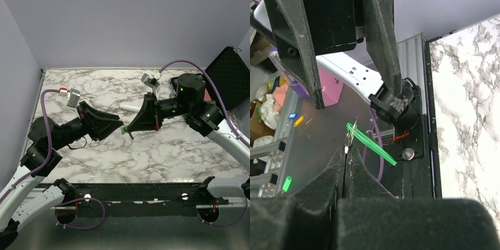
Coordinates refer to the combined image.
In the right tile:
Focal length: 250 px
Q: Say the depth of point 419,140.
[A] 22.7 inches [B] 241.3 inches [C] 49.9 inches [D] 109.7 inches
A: [A]
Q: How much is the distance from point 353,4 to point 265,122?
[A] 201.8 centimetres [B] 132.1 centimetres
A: [A]
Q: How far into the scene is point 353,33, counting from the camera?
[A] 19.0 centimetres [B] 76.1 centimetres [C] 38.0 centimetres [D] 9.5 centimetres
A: [A]
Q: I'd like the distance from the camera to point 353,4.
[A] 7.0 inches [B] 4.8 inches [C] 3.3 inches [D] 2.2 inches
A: [A]
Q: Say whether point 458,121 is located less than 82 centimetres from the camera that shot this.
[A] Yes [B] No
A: [A]
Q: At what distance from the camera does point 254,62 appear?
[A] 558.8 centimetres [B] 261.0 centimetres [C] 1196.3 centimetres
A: [B]
